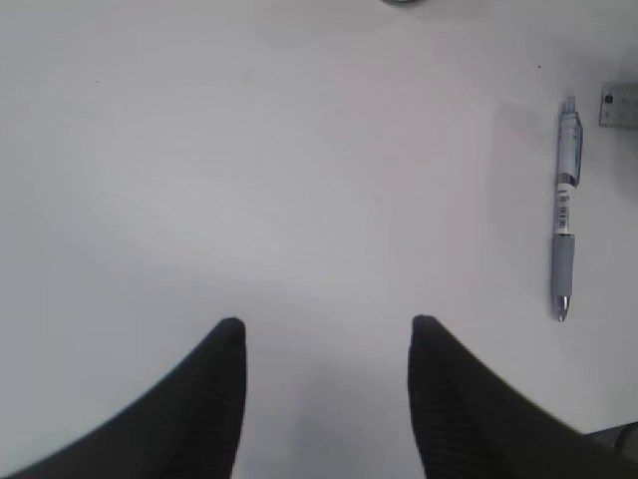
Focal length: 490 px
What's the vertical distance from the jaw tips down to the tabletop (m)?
0.180 meters

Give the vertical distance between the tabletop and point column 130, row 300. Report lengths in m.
0.000 meters

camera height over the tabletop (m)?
0.303 meters

